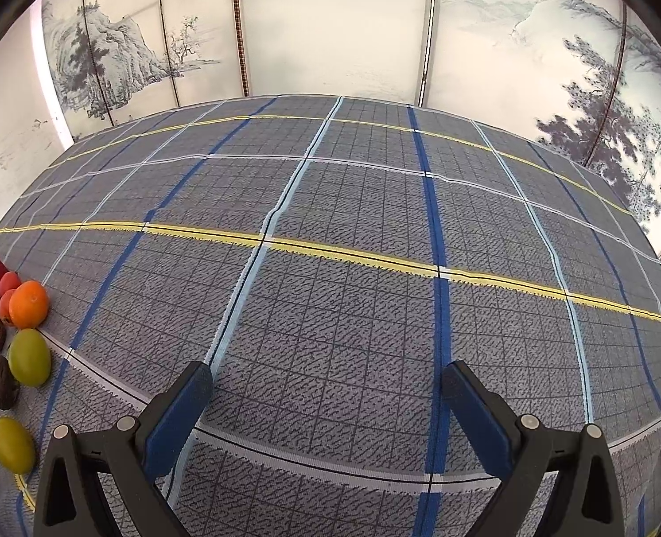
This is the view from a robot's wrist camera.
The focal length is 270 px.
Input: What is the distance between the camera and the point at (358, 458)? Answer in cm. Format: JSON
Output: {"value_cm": 8.7}
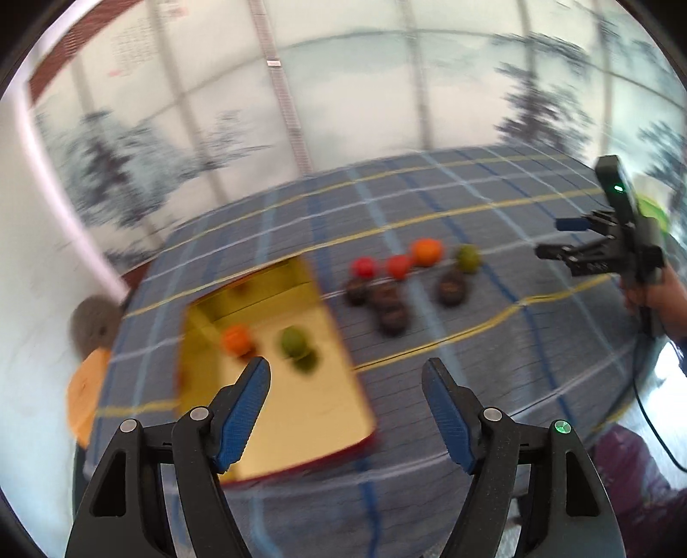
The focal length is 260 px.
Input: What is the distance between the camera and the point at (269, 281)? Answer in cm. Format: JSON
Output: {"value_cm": 33.4}
